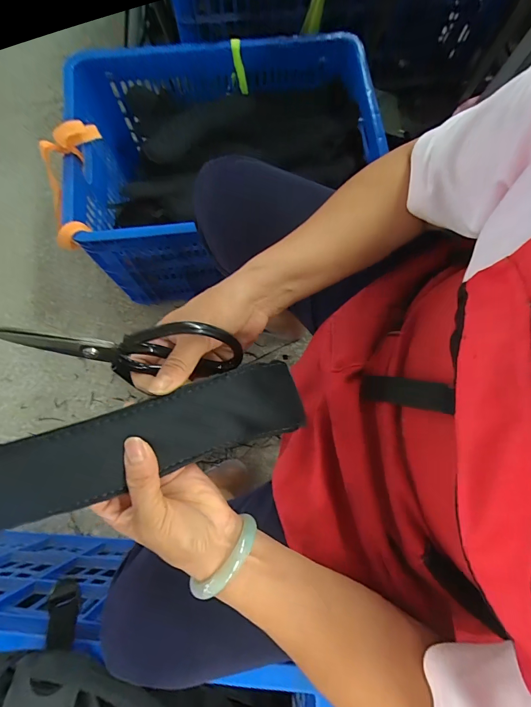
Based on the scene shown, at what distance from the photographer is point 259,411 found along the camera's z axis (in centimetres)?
29.3

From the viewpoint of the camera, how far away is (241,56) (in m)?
0.68

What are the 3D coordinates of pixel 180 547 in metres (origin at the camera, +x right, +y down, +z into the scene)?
(-0.061, 0.139, 0.248)

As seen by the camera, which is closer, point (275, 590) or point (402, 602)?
point (275, 590)

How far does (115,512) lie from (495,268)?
0.32 metres

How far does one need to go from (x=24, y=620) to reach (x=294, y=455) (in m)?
0.36

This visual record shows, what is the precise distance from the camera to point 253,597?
26.6 cm

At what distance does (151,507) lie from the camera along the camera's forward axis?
0.24 metres

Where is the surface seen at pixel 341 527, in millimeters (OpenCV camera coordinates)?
(75, 171, 340)

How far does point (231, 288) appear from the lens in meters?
0.29

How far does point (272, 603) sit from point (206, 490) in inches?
3.85

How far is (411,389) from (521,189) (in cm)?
15.6

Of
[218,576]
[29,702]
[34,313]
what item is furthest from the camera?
[34,313]

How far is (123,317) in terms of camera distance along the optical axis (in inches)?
33.58

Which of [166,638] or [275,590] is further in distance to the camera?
[166,638]

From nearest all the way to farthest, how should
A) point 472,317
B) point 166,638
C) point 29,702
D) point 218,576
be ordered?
point 472,317 → point 218,576 → point 166,638 → point 29,702

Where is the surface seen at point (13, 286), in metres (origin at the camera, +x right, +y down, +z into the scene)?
(-0.626, -0.166, 0.861)

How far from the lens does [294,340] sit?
0.86 meters

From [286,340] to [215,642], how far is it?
2.065 feet

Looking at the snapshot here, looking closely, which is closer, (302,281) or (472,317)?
(472,317)

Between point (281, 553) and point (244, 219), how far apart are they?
380 mm

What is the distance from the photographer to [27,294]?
2.847ft

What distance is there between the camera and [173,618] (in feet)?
1.01
